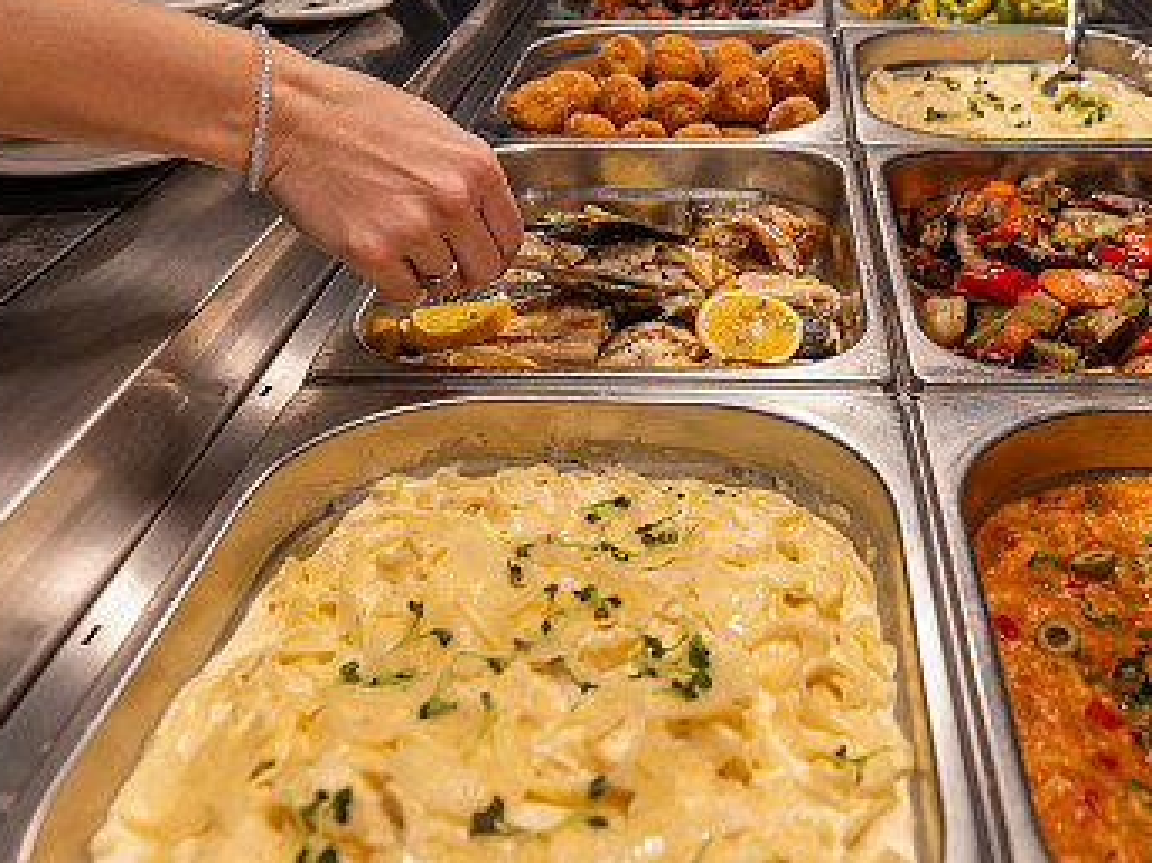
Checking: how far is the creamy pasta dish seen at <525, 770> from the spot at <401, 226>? 22.7 centimetres.
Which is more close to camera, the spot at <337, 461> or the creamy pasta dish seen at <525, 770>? The creamy pasta dish seen at <525, 770>.
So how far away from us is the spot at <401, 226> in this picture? 59.2 centimetres.
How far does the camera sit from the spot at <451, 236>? 60.3 centimetres.
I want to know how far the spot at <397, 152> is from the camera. 59.4 centimetres.
